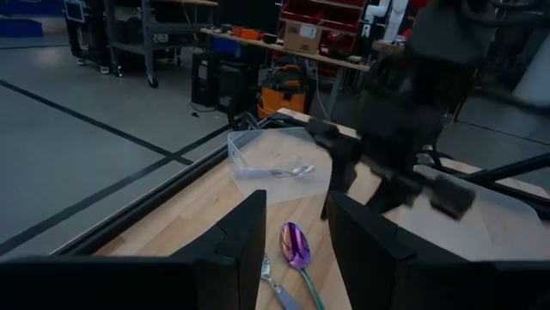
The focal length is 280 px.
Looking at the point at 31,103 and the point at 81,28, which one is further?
the point at 81,28

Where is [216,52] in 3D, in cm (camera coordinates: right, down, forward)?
(-64.4, -112.4, 298.6)

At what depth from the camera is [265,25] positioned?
3.570 m

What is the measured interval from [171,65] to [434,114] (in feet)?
14.713

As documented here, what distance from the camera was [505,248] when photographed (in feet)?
1.572

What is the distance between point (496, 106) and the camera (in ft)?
16.664

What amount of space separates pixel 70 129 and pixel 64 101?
63.9 centimetres

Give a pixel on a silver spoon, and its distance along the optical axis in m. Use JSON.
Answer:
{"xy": [288, 172], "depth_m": 0.573}

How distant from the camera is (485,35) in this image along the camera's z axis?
215mm

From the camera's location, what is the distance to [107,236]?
0.356 meters

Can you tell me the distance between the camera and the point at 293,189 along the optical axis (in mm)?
527

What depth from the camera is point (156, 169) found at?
1.914 m

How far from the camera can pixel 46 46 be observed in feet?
13.017

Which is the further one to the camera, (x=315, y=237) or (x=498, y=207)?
(x=498, y=207)

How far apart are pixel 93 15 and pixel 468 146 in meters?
4.584

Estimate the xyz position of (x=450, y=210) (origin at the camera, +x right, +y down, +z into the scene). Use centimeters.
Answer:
(15.5, 4.7, 24.6)

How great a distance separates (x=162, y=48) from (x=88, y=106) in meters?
1.219

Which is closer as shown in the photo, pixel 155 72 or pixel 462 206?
pixel 462 206
